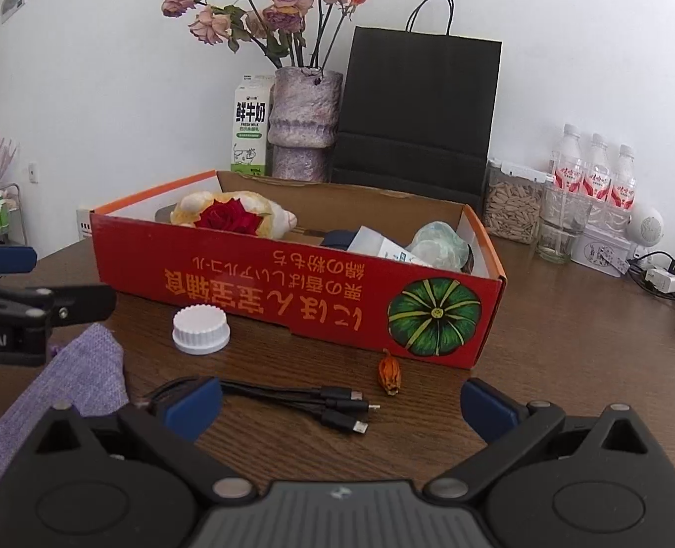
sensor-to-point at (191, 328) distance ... 22.8cm
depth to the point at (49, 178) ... 108.4cm
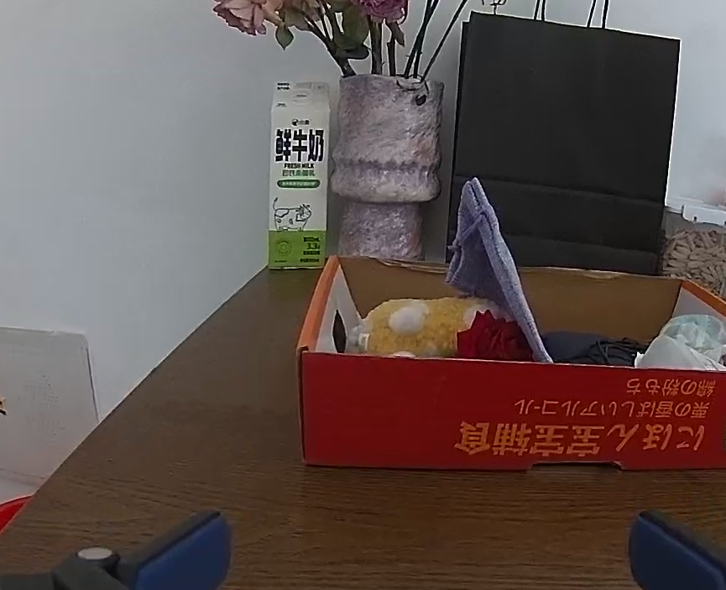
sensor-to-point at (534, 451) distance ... 34.0cm
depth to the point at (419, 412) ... 33.4cm
